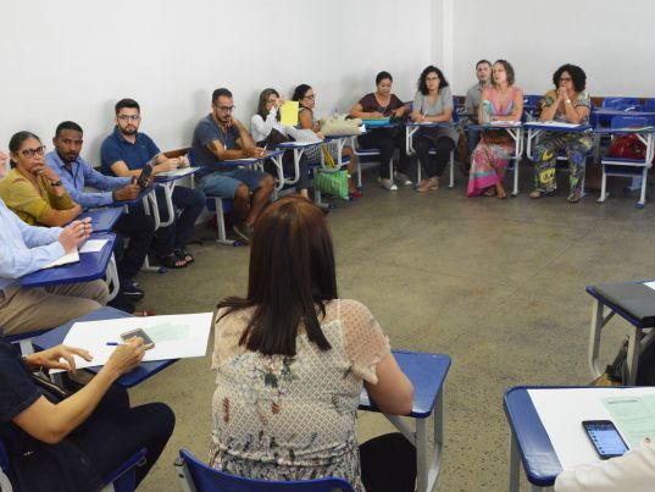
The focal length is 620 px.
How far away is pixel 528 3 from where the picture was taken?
7692mm

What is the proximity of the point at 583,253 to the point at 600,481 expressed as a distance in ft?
12.3

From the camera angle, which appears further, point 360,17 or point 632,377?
point 360,17

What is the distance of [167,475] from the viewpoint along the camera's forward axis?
2.37m

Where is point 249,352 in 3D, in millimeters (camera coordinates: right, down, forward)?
(-163, 221, 1303)

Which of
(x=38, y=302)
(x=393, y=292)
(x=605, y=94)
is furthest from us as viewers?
(x=605, y=94)

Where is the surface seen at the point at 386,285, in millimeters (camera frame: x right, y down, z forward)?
(386, 258, 4144)

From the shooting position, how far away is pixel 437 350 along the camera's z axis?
3236 mm

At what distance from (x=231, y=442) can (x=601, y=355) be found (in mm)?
2346

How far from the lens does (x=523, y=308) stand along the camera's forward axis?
3.69 metres

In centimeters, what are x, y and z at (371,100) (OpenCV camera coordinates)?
(49, -163, 702)

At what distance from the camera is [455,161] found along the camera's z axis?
777 cm

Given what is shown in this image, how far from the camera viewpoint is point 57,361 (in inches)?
68.8

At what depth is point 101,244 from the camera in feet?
9.28

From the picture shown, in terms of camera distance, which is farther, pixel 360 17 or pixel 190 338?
pixel 360 17

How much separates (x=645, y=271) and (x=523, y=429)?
3205mm

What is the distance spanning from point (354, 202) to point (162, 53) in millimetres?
2371

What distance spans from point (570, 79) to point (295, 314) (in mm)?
5541

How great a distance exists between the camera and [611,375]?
2.30m

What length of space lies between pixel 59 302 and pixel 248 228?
2879 millimetres

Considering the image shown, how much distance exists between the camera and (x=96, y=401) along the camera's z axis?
5.16 ft

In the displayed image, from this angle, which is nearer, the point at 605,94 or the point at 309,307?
the point at 309,307

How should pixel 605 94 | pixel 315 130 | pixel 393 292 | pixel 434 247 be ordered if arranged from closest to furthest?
pixel 393 292, pixel 434 247, pixel 315 130, pixel 605 94
